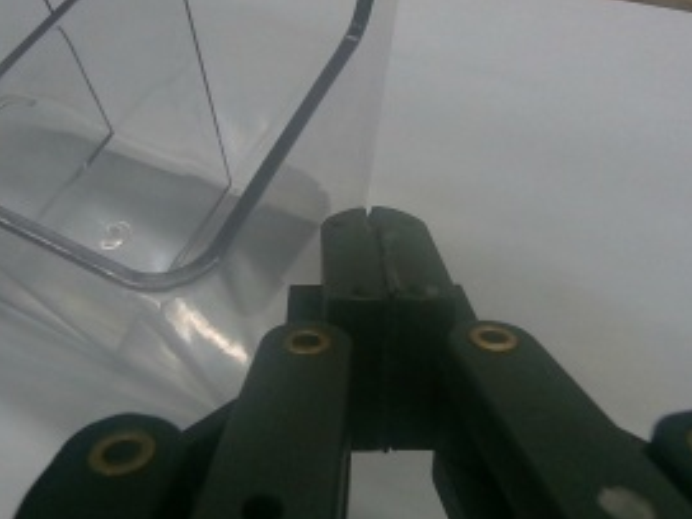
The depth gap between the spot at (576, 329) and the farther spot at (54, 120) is 5.3 cm.
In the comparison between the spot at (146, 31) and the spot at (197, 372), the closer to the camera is the spot at (197, 372).
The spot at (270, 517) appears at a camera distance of 5.0 cm.
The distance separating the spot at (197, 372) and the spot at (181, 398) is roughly 0.7 cm.
